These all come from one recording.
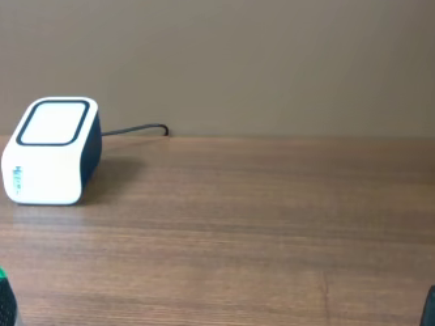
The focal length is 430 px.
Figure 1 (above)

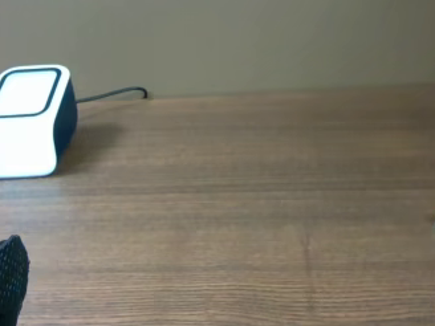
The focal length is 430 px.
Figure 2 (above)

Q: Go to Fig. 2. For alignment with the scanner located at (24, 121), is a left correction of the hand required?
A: Yes.
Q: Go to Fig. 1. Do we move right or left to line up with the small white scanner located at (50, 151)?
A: Left.
